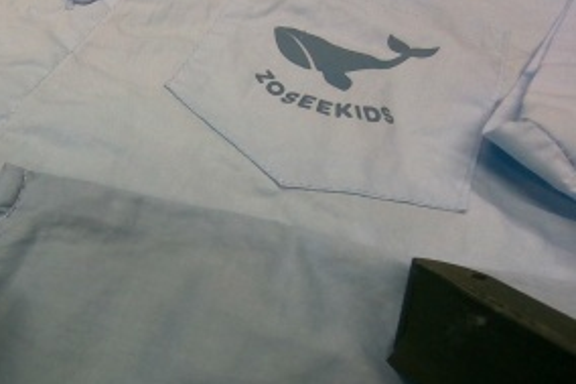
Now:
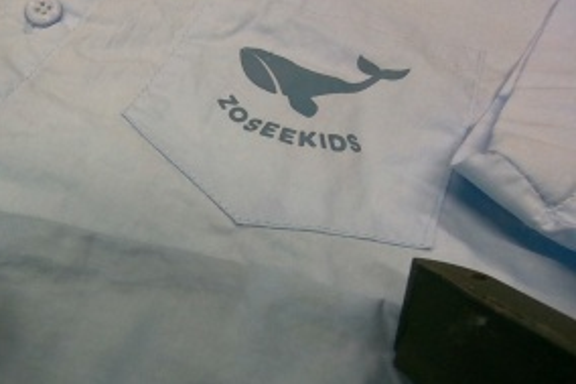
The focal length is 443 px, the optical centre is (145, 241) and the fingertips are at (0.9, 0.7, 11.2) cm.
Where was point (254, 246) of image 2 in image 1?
[298, 208]
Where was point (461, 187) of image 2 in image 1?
[491, 156]
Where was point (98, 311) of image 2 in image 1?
[148, 270]
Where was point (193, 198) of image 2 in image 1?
[238, 162]
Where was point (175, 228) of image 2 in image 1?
[221, 190]
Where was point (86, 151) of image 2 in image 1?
[132, 119]
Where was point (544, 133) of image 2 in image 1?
[571, 104]
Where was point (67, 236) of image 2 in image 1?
[117, 199]
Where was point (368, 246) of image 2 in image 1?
[406, 209]
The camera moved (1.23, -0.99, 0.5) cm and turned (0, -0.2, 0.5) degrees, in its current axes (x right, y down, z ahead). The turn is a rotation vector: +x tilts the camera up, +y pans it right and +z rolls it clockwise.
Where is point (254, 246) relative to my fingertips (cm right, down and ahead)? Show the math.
In image 1: (298, 208)
Lens distortion: small
Corrected for the turn = (298, 208) rotated by (0, 0.2, -0.5) degrees = (299, 207)
Shift in x = 299 - 254 = 45 px
Pixels from centre = 299 - 145 = 154 px
Depth = (focal length * move right - pixels from centre * move ahead) / shift = (443 * 1.23 - 154 * 0.5) / 45 = (544.89 - 77) / 45 = 467.89 / 45 = 10.4 cm
Right of the camera = (x - centre x) * depth / focal length = (254 - 145) * 10.4 / 443 = 2.6 cm
Down from the camera = (y - centre y) * depth / focal length = (246 - 241) * 10.4 / 443 = 0.1 cm
Offset = (right, down, depth) - fingertips = (2.6, 0.1, 10.4) - (0.9, 0.7, 11.2) = (1.7, -0.6, -0.8) cm
Would closing now pinch that exact spot? yes
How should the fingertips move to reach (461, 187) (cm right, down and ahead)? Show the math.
In image 1: (491, 156)
Lens distortion: small
Corrected for the turn = (491, 156) rotated by (0, 0.2, -0.5) degrees = (493, 153)
Shift in y = 153 - 187 = -34 px
Pixels from centre = 153 - 241 = -88 px
Depth = (focal length * move down - pixels from centre * move ahead) / shift = (443 * (-0.99) - (-88) * 0.5) / (-34) = (-438.57 - (-44)) / (-34) = -394.57 / (-34) = 11.6 cm
Right of the camera = (x - centre x) * depth / focal length = (461 - 145) * 11.6 / 443 = 8.3 cm
Down from the camera = (y - centre y) * depth / focal length = (187 - 241) * 11.6 / 443 = -1.4 cm
Offset = (right, down, depth) - fingertips = (8.3, -1.4, 11.6) - (0.9, 0.7, 11.2) = (7.4, -2.1, 0.4) cm
Would closing now pinch that exact spot? no
